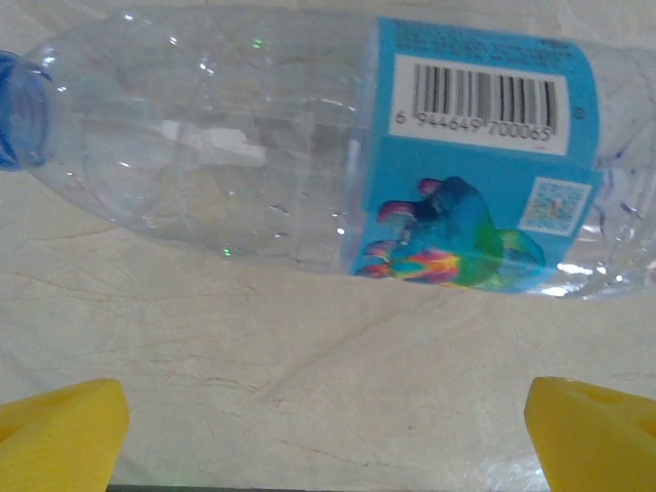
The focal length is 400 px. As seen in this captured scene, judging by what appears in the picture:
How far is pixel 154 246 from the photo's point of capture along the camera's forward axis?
169 millimetres

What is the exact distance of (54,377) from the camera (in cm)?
20.1

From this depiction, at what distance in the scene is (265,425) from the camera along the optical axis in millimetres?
213

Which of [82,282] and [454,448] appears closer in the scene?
[82,282]

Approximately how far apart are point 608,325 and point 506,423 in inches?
2.83

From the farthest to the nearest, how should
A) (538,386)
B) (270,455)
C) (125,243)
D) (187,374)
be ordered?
(270,455)
(187,374)
(125,243)
(538,386)

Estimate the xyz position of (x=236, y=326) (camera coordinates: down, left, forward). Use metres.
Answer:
(0.036, 0.040, 0.185)

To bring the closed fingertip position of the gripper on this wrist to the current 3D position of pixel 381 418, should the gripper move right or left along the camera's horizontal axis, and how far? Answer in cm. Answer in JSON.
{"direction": "right", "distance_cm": 3.0}

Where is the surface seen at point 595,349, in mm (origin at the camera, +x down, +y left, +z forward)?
(48, -129, 188)

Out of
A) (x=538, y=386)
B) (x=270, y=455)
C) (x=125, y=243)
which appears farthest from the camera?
(x=270, y=455)

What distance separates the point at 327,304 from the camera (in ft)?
0.59

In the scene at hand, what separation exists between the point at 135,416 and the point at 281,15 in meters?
0.20

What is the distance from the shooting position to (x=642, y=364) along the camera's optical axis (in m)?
0.19

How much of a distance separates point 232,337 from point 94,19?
0.14 meters

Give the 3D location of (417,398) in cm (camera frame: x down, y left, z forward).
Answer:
(7.6, -4.8, 20.3)

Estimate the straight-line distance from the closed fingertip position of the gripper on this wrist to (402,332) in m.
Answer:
0.10

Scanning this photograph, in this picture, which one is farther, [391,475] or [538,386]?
[391,475]

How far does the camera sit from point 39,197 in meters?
0.16

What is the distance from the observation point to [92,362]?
0.644ft

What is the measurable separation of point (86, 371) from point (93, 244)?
7.3 cm

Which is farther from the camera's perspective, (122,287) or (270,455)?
(270,455)

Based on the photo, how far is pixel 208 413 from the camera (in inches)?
8.24

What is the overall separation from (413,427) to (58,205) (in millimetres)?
198

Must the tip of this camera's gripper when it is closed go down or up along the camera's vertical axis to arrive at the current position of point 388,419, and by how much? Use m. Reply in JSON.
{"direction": "down", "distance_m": 0.055}

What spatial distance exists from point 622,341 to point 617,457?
5.94 inches

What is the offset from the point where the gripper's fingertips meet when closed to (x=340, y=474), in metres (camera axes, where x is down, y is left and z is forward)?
(0.094, -0.010, 0.135)

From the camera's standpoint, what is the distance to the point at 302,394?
20.3cm
